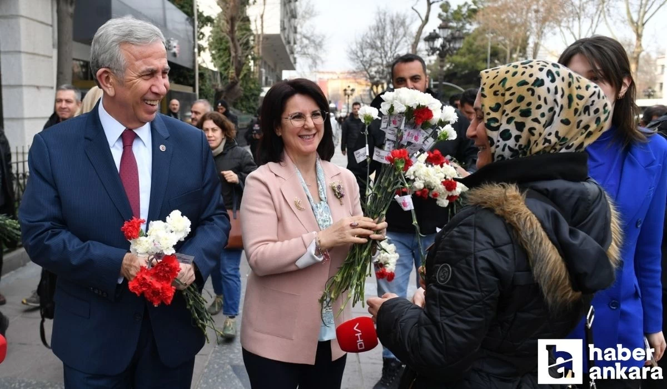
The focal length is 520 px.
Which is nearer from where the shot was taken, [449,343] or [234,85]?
[449,343]

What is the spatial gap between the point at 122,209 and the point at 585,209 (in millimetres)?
1601

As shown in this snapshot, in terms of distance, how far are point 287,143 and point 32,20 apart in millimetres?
8319

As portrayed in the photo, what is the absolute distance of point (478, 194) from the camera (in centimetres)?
157

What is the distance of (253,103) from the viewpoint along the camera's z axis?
108ft

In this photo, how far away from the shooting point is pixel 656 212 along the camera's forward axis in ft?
7.46

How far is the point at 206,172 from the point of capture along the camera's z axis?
7.34 ft

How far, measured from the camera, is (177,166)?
6.96 ft

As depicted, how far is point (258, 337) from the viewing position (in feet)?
7.38

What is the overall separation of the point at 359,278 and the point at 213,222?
681 millimetres

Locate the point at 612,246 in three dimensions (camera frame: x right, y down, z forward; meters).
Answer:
(0.92, 0.17, 1.71)

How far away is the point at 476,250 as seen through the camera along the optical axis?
146cm

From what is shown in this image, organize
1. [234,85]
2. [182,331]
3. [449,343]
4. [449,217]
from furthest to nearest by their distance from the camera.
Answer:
[234,85]
[449,217]
[182,331]
[449,343]

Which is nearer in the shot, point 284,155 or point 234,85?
point 284,155

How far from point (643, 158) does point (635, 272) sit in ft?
1.71

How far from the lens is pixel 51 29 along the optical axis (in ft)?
30.7

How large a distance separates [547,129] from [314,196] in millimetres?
1180

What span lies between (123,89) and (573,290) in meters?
1.71

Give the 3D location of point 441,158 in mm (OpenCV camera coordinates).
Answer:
(554, -184, 2652)

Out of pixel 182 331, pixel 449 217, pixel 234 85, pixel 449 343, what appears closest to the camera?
pixel 449 343

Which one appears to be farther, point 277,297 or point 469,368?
point 277,297

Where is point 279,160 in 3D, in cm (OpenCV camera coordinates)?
(-26, -16, 245)

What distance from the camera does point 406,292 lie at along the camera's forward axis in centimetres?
385
